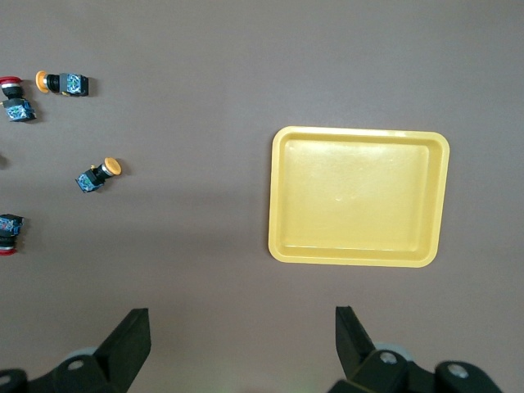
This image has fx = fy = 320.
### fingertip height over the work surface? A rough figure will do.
48 cm

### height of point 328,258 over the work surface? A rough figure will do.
3 cm

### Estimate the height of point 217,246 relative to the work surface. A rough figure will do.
0 cm

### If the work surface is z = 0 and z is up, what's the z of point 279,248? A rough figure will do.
2 cm

